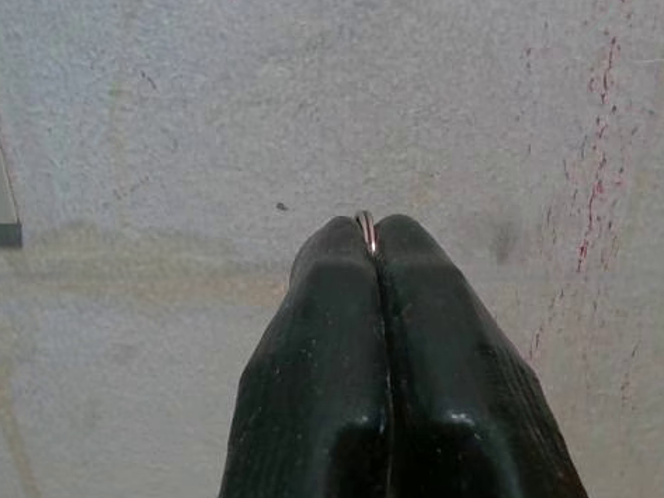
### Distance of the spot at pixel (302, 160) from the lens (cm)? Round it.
19 cm from the camera.

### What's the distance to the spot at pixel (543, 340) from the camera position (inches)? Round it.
8 in or so.

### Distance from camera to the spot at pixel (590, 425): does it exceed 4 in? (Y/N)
Y

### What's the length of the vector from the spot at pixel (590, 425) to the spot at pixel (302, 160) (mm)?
Close to 152 mm.

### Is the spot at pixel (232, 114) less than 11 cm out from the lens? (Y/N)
N

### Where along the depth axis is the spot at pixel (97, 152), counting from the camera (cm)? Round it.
19 cm, roughly.

